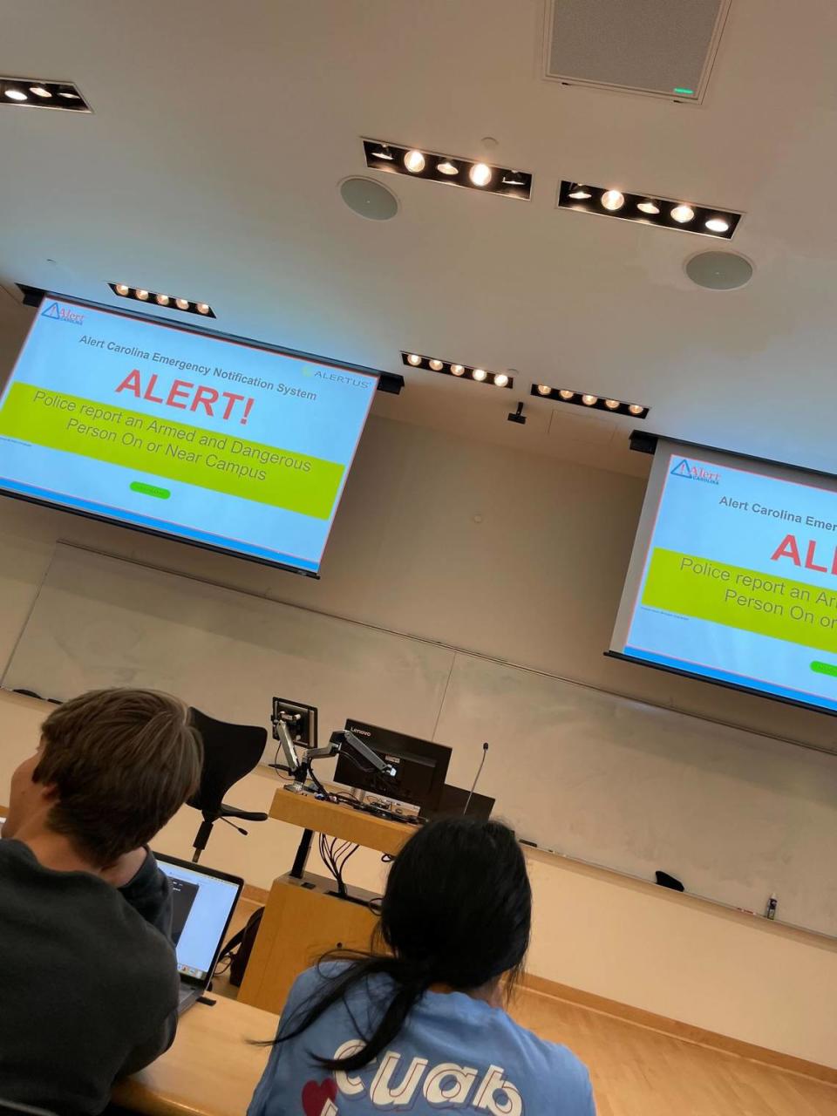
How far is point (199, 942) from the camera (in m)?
1.584
